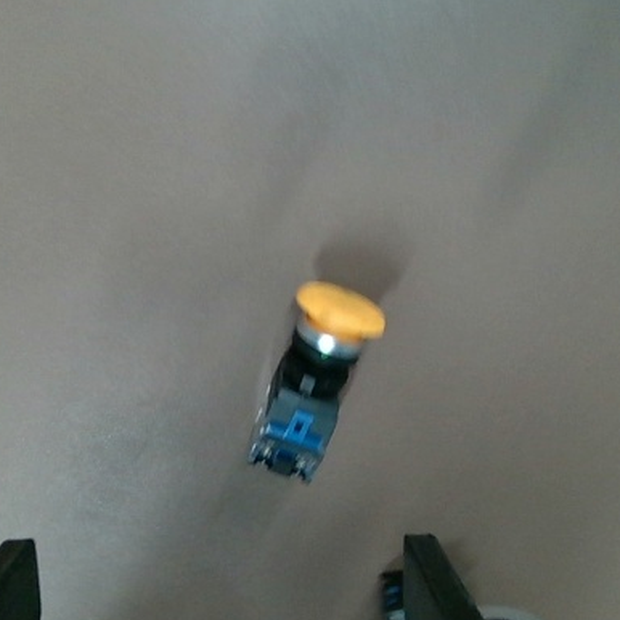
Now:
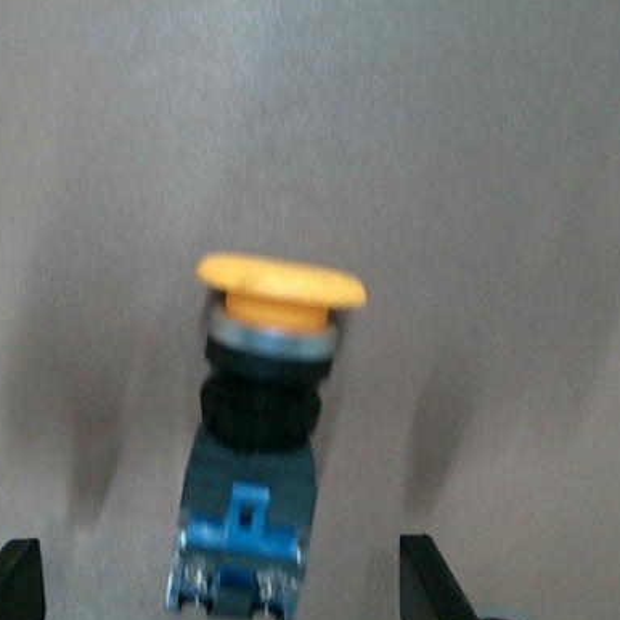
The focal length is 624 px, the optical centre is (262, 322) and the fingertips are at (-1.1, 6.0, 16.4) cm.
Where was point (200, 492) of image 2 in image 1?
[277, 411]
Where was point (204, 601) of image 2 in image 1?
[267, 461]
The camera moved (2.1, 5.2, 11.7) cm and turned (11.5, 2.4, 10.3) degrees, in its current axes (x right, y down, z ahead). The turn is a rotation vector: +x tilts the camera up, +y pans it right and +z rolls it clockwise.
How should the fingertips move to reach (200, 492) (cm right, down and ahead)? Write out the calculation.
Same point in image 1: (277, 411)
Lens distortion: small
Without the rotation = (277, 411) rotated by (-11.5, -2.4, -10.3) degrees = (279, 542)
Parallax in x = 279 − 200 = 79 px
Pixels from centre = 279 − 262 = 17 px
Depth = (focal length × move right − pixels from centre × move ahead) / parallax = (624 × 2.1 − 17 × 11.7) / 79 = (1310.4 − 198.9) / 79 = 1111.5 / 79 = 14.1 cm
Right of the camera = (x − centre x) × depth / focal length = (200 − 262) × 14.1 / 624 = -1.4 cm
Down from the camera = (y − centre y) × depth / focal length = (492 − 322) × 14.1 / 624 = 3.8 cm
Offset = (right, down, depth) − fingertips = (-1.4, 3.8, 14.1) − (-1.1, 6.0, 16.4) = (-0.3, -2.2, -2.3) cm
Between the fingers? no
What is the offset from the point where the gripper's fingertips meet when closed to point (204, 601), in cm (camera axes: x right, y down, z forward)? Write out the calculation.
Same point in image 1: (267, 461)
Lens distortion: small
Without the rotation = (267, 461) rotated by (-11.5, -2.4, -10.3) degrees = (279, 599)
Parallax in x = 279 − 204 = 75 px
Pixels from centre = 279 − 262 = 17 px
Depth = (focal length × move right − pixels from centre × move ahead) / parallax = (624 × 2.1 − 17 × 11.7) / 75 = (1310.4 − 198.9) / 75 = 1111.5 / 75 = 14.8 cm
Right of the camera = (x − centre x) × depth / focal length = (204 − 262) × 14.8 / 624 = -1.4 cm
Down from the camera = (y − centre y) × depth / focal length = (601 − 322) × 14.8 / 624 = 6.6 cm
Offset = (right, down, depth) − fingertips = (-1.4, 6.6, 14.8) − (-1.1, 6.0, 16.4) = (-0.3, 0.6, -1.6) cm
Between the fingers? yes
